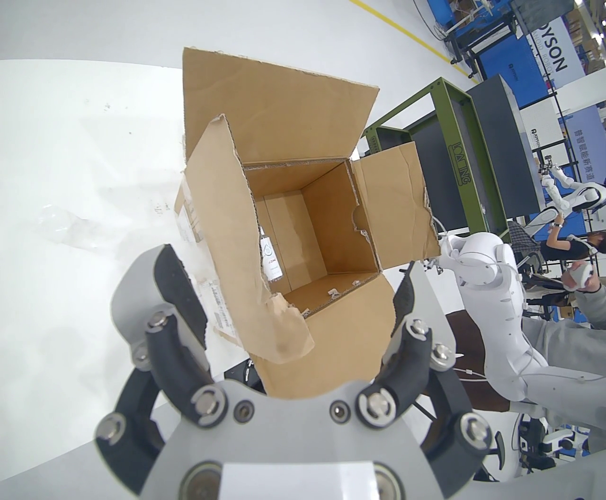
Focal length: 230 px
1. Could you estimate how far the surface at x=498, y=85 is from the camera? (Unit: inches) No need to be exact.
I'd say 40 inches.
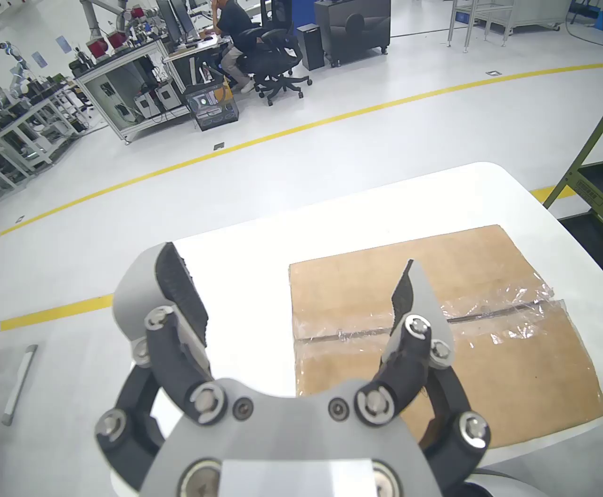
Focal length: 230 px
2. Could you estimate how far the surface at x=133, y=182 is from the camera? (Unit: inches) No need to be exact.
I'd say 89 inches.
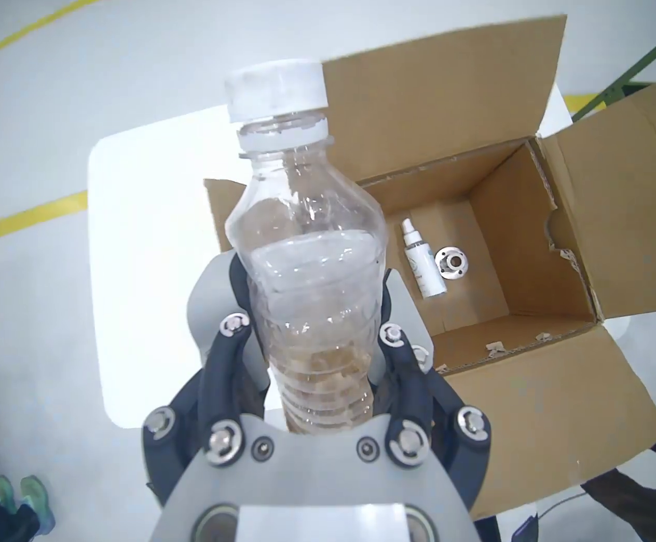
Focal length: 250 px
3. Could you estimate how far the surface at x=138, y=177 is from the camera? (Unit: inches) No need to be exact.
I'd say 19 inches.
